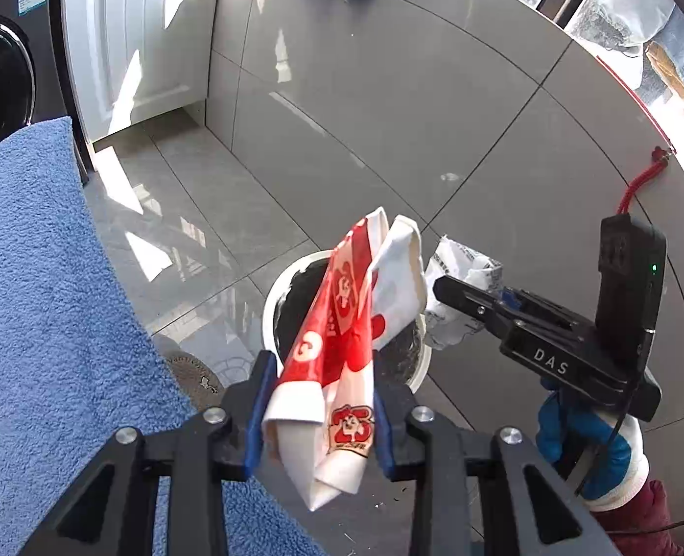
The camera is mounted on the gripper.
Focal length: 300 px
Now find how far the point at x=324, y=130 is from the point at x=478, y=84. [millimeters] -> Straight line: 325 millimeters.
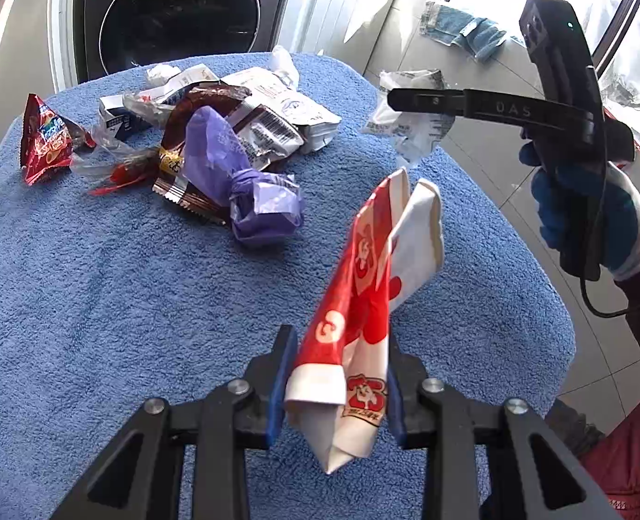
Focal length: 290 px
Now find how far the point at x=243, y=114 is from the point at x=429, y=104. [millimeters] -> Straight line: 134 millimeters.
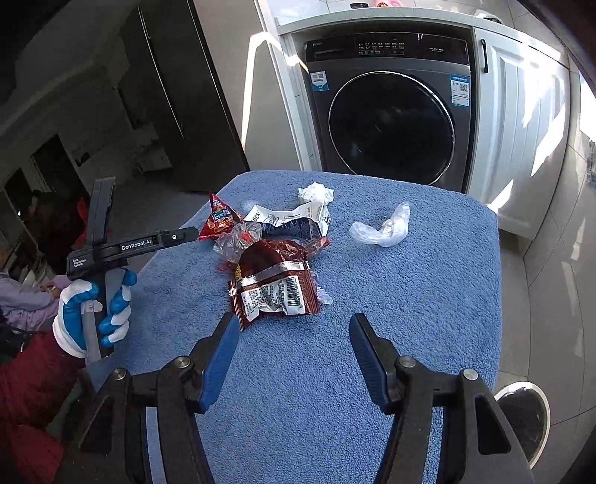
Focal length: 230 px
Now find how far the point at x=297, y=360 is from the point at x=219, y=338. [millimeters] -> Straight line: 156 millimeters.
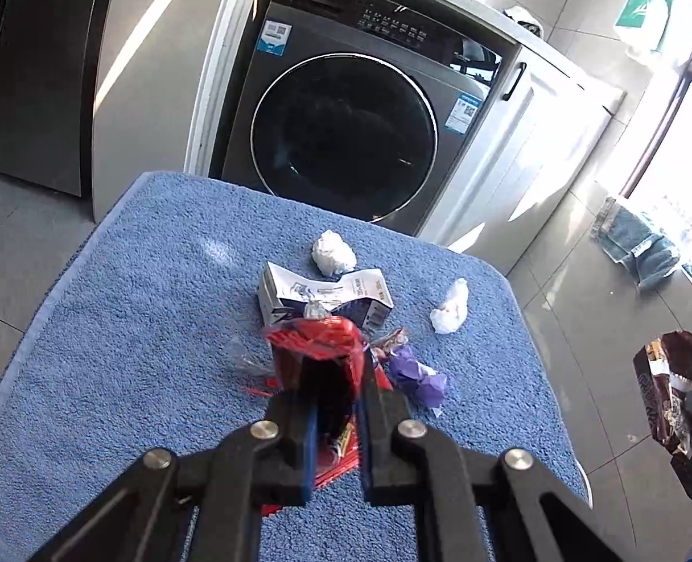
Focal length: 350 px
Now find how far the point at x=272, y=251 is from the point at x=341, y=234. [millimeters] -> Straight line: 114 millimeters.
